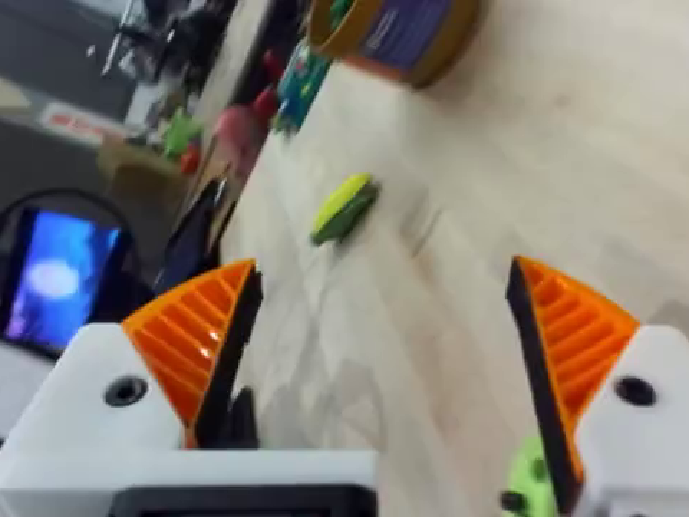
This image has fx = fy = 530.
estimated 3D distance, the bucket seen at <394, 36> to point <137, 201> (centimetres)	222
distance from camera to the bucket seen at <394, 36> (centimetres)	42
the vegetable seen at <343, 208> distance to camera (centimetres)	50
